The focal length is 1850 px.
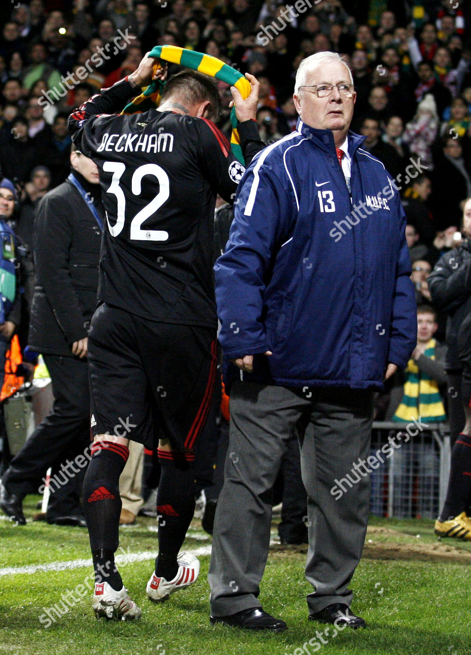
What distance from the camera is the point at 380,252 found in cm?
688

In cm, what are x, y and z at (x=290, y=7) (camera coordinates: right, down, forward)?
(79, -465, 2687)

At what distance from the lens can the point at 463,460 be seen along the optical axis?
12.3 m

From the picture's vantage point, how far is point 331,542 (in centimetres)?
683

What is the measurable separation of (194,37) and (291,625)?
20926 mm

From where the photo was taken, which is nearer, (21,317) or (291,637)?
(291,637)

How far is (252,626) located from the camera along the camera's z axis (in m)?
6.38

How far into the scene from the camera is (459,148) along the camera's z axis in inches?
852

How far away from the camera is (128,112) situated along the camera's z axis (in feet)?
27.6

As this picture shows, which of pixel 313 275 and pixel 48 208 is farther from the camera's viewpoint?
pixel 48 208

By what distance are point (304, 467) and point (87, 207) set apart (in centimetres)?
514

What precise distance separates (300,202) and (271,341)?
0.51 m

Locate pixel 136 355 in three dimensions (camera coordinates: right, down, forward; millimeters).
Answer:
(-385, 109, 7172)

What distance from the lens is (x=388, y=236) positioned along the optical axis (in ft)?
22.8

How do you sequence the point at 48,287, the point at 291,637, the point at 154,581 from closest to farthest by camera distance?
1. the point at 291,637
2. the point at 154,581
3. the point at 48,287

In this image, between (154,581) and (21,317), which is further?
(21,317)

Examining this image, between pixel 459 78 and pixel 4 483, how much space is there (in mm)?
14250

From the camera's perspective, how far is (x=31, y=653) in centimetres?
577

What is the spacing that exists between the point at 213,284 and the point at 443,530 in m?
5.15

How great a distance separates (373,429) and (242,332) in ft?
30.0

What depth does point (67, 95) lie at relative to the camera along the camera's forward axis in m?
26.0

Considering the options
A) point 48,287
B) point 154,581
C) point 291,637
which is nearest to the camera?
point 291,637

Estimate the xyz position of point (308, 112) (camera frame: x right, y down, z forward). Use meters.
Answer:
(0.28, -0.82, 7.05)
